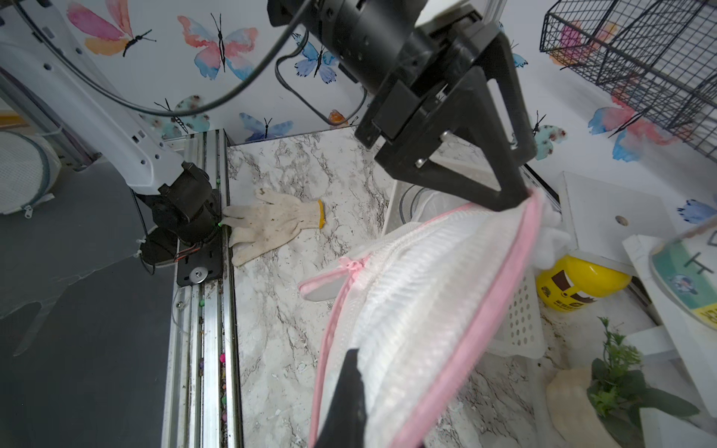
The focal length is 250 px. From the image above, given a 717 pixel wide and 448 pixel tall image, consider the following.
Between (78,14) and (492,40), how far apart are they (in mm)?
691

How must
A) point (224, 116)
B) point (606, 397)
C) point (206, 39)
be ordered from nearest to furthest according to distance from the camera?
point (606, 397) → point (206, 39) → point (224, 116)

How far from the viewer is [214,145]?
63.4cm

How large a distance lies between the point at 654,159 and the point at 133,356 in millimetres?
925

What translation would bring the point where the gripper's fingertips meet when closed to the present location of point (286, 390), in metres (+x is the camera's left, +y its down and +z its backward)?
(0.109, 0.177, -0.270)

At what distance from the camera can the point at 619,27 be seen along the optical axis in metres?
0.43

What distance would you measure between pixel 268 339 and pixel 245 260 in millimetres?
144

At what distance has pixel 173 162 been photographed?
35.9 centimetres

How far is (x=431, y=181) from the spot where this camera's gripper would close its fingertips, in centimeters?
9.4

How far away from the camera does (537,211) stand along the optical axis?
0.12m

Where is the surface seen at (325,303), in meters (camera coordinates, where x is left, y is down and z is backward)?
(0.061, 0.132, -0.436)

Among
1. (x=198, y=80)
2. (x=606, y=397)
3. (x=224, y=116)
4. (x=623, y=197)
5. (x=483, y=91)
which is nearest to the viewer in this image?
(x=483, y=91)

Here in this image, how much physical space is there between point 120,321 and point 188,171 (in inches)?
9.84

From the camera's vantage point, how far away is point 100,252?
0.46 meters

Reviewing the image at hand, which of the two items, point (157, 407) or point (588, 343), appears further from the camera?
point (588, 343)

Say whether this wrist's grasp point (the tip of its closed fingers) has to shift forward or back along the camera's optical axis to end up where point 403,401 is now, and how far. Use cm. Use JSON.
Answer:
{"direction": "back", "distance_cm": 2.9}

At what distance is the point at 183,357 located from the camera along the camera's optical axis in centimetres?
37.6

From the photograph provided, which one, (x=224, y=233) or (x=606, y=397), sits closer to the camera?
(x=606, y=397)

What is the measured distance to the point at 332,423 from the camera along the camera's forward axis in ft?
0.20

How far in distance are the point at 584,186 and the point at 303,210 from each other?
1.632ft

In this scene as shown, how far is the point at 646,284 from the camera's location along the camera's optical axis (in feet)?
0.80

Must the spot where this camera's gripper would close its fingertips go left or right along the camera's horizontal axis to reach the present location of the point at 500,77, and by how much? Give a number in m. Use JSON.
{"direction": "right", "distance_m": 0.073}

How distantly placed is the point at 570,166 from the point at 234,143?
2.845 ft

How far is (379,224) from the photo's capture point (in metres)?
0.54

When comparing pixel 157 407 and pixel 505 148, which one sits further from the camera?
pixel 157 407

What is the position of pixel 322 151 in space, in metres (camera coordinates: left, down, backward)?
(0.099, -0.170, -0.647)

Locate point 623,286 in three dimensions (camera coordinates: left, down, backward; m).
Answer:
(-0.366, 0.083, -0.348)
